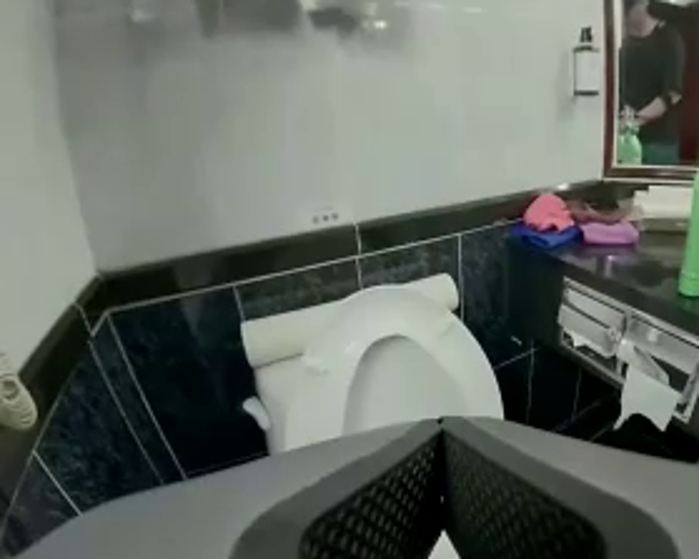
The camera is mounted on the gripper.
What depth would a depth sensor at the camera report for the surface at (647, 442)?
39.3 in

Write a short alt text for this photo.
A wrist camera view of a white toilet in a bathroom with dark lower wall tiles and a dark counter.

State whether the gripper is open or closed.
It looks closed.

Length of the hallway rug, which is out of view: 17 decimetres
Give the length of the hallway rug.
17 decimetres

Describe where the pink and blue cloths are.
The cloths are on the dark counter, below the mirror.

